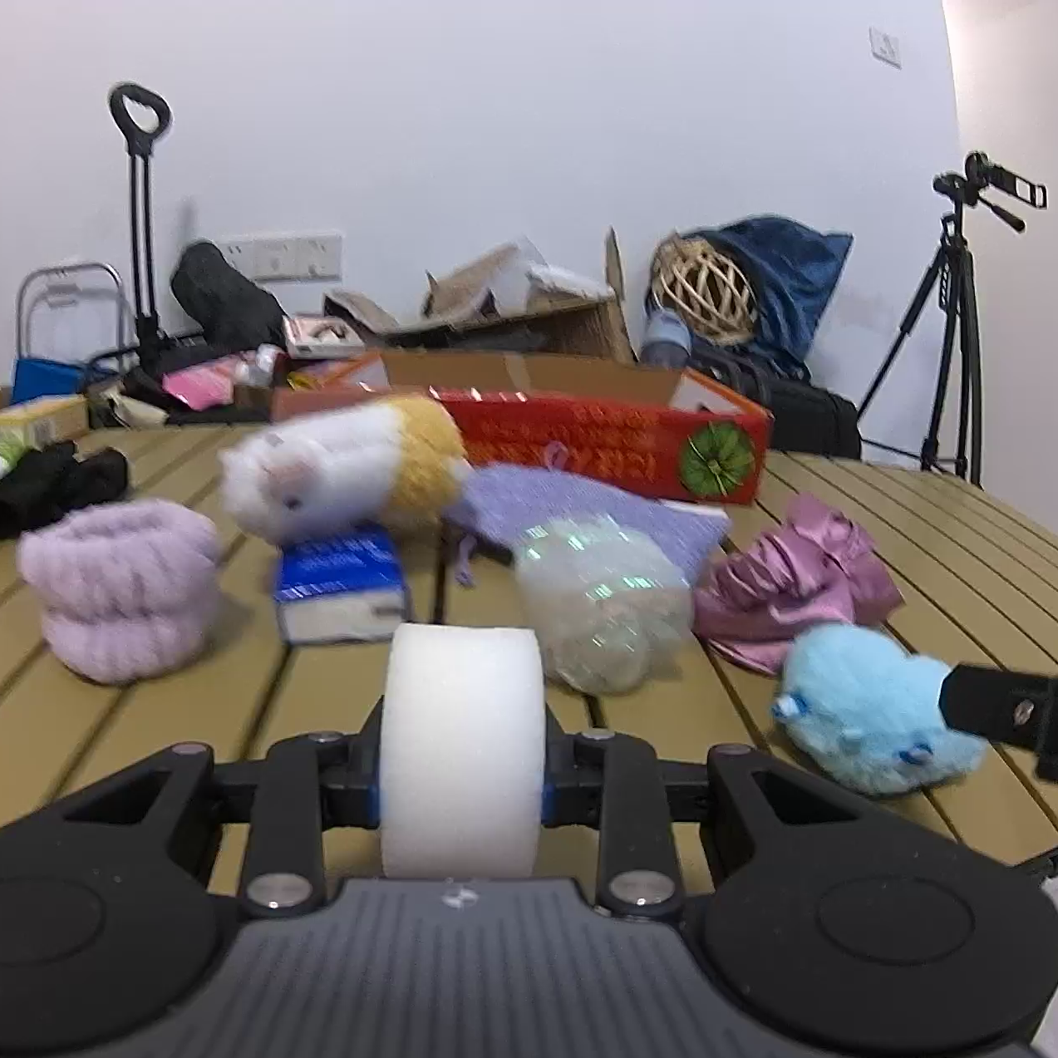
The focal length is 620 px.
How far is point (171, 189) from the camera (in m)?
1.00
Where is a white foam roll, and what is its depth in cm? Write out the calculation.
Pixel: (460, 732)
Edges: (379, 749), (546, 755)
Apparent span = sqrt((546 - 379)**2 + (755 - 749)**2) = 167 px
Physical span ~ 2.9 cm
Depth = focal length * physical span / apparent span = 620 * 2.9 / 167 = 10.8 cm
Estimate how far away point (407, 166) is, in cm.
100.0
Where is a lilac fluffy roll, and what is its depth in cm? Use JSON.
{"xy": [124, 591], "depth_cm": 20.6}
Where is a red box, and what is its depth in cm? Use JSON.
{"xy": [610, 445], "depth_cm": 42.0}
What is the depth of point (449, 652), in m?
0.12
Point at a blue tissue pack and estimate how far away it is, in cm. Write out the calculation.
Pixel: (340, 583)
Edges: (275, 604), (404, 577)
Apparent span = sqrt((404 - 275)**2 + (604 - 577)**2) = 132 px
Physical span ~ 5.4 cm
Depth = focal length * physical span / apparent span = 620 * 5.4 / 132 = 25.4 cm
